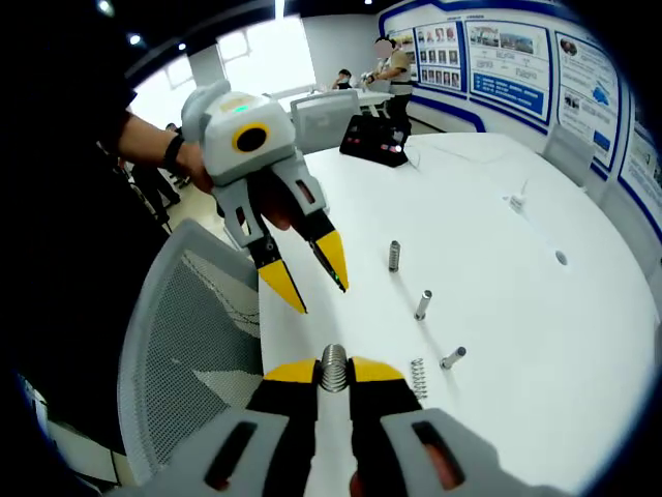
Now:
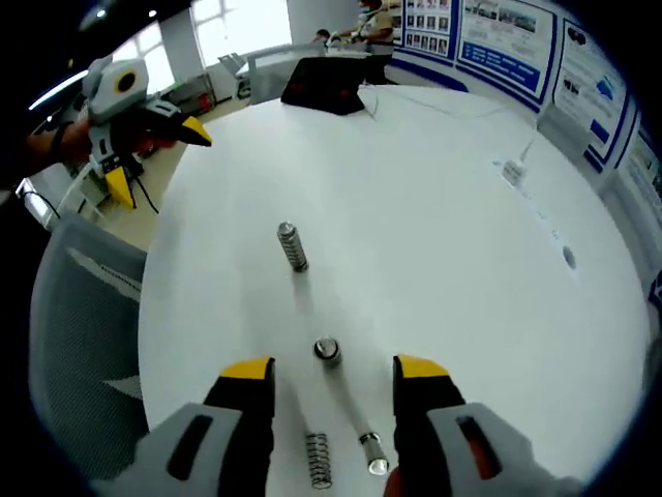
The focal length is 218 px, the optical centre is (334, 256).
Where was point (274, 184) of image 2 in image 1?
[359, 220]
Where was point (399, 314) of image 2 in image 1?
[450, 293]
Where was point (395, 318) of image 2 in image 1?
[448, 295]
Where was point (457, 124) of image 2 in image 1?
[475, 169]
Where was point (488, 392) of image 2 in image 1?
[507, 337]
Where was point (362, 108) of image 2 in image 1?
[406, 160]
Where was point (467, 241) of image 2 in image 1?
[484, 253]
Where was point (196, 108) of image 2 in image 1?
hidden
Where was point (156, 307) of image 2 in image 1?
[278, 300]
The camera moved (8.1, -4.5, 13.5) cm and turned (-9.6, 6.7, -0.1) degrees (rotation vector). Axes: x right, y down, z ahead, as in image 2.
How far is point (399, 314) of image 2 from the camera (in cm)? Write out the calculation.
Same point in image 1: (450, 293)
Lens distortion: too large to triangulate
Depth ~ 17.4 cm
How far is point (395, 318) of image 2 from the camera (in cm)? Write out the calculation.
Same point in image 1: (448, 295)
Lens distortion: too large to triangulate
Depth ~ 17.3 cm
